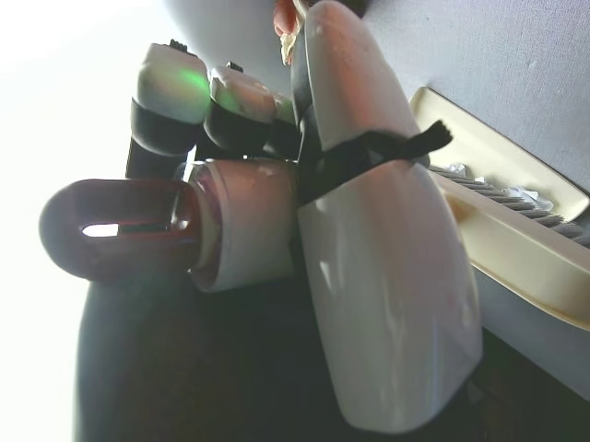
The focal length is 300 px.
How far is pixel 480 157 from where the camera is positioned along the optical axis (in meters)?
0.271

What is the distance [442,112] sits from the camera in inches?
10.49

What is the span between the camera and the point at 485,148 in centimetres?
26.2
